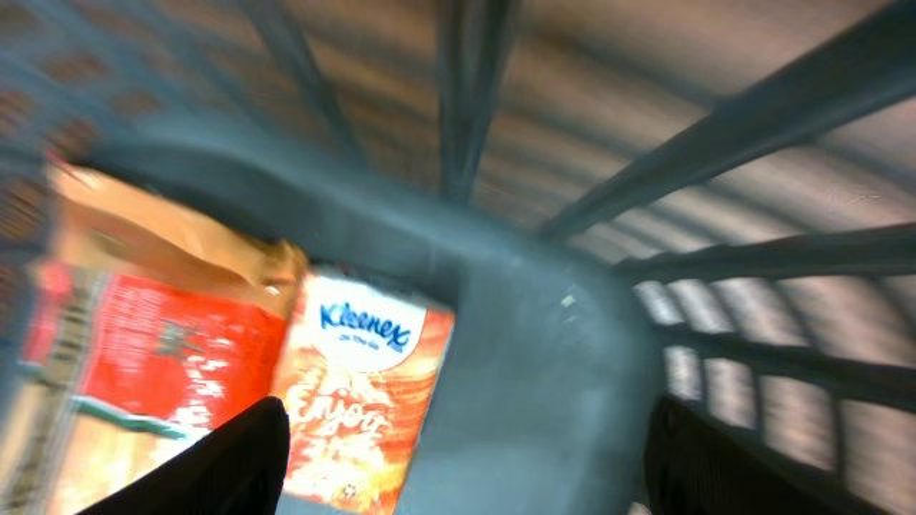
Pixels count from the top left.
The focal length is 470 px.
<question>Are my finger tips less than 4 inches off from the packet at 367,341? Yes or no?</question>
<answer>Yes.</answer>
